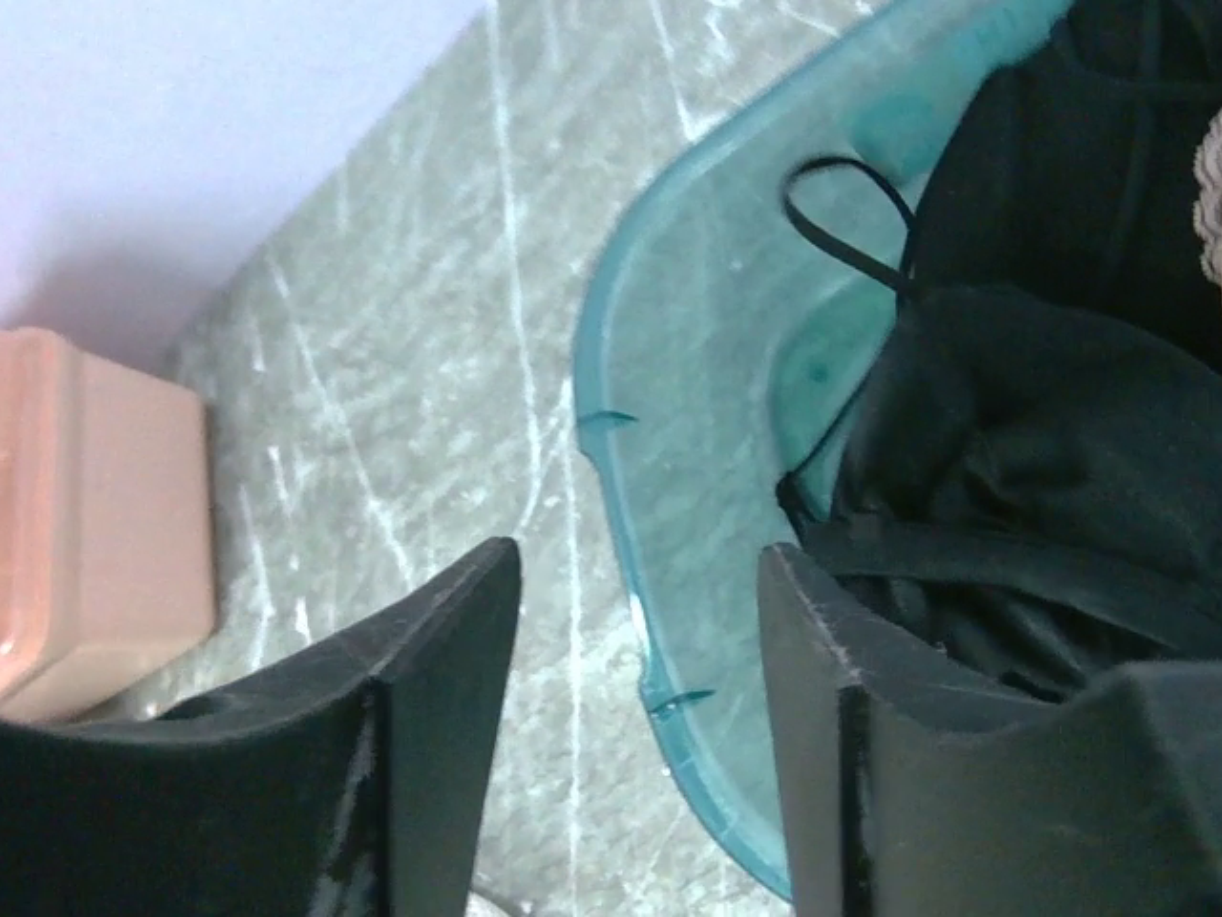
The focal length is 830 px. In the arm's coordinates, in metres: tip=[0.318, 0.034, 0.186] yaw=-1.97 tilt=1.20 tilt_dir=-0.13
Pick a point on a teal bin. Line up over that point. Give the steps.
Teal bin: pixel (732, 325)
Where the gripper would land: (946, 608)
Error right in the picture ≈ -0.064 m
Error up in the picture ≈ 0.111 m
Picture right, in the arm's axes = (cos(yaw), sin(yaw)) = (cos(-1.97), sin(-1.97)) = (-0.389, -0.921)
Picture up, in the arm's axes = (-sin(yaw), cos(yaw)) = (0.921, -0.389)
Move = error right × picture right + error up × picture up = -0.064 × (-0.389, -0.921) + 0.111 × (0.921, -0.389) = (0.127, 0.016) m
Goal = tip + move = (0.318, 0.034) + (0.127, 0.016) = (0.445, 0.050) m
Length of the move = √(0.127² + 0.016²) = 0.128 m
Already lined up (within 0.02 m)? 0.128 ≥ 0.02, so no
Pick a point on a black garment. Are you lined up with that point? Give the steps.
Black garment: pixel (1053, 211)
Where the gripper would land: (946, 608)
Error right in the picture ≈ 0.057 m
Error up in the picture ≈ 0.112 m
Picture right, in the arm's axes = (cos(yaw), sin(yaw)) = (cos(-1.97), sin(-1.97)) = (-0.389, -0.921)
Picture up, in the arm's axes = (-sin(yaw), cos(yaw)) = (0.921, -0.389)
Move = error right × picture right + error up × picture up = 0.057 × (-0.389, -0.921) + 0.112 × (0.921, -0.389) = (0.081, -0.096) m
Goal = tip + move = (0.318, 0.034) + (0.081, -0.096) = (0.399, -0.062) m
Length of the move = √(0.081² + (-0.096)²) = 0.126 m
Lined up (within 0.02 m)? 0.126 ≥ 0.02, so no
